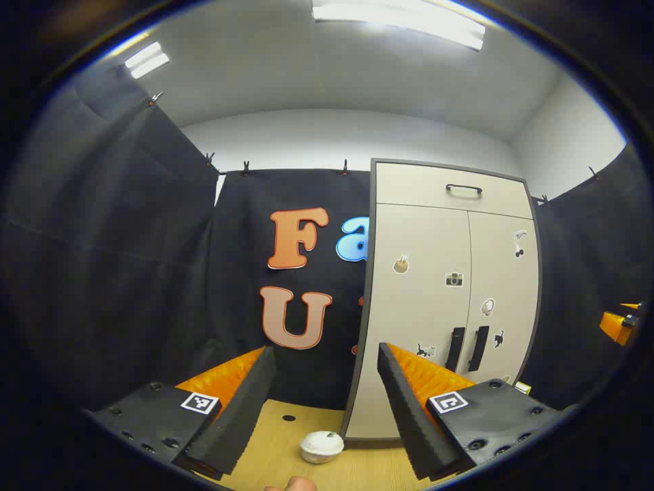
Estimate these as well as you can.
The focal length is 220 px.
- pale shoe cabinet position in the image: (434, 286)
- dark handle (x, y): (463, 188)
